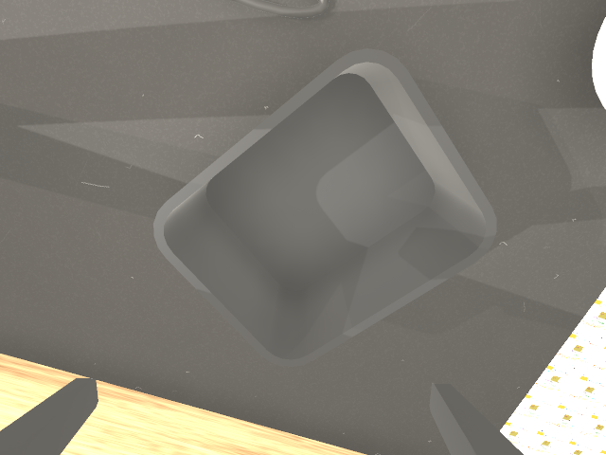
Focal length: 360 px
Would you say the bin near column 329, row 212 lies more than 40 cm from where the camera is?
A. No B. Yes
A
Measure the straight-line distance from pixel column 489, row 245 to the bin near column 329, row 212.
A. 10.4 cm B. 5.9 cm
A
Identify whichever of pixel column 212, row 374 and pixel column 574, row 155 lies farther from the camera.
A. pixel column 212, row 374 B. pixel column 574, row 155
A
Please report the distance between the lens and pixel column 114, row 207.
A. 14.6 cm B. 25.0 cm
B
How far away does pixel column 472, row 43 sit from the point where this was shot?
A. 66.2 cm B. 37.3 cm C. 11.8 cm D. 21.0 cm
D
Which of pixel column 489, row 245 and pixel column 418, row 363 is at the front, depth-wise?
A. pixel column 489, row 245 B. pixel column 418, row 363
A
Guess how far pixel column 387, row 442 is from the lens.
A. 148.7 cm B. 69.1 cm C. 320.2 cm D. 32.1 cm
D
